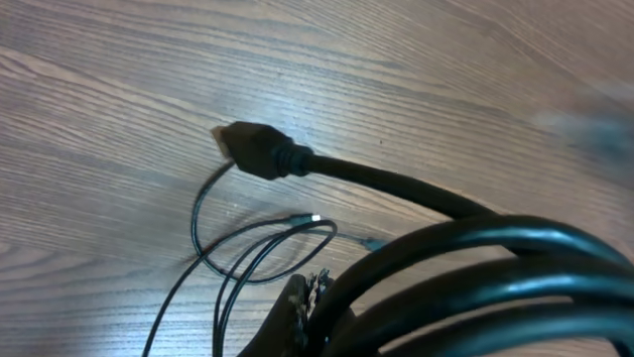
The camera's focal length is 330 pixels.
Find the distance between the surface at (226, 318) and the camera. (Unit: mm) 342mm
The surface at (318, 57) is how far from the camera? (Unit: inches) 13.8in
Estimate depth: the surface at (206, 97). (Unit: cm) 32.0cm
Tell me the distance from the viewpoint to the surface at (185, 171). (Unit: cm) 32.0cm
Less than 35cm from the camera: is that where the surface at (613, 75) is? no
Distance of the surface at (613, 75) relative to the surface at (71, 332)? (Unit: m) 0.759m
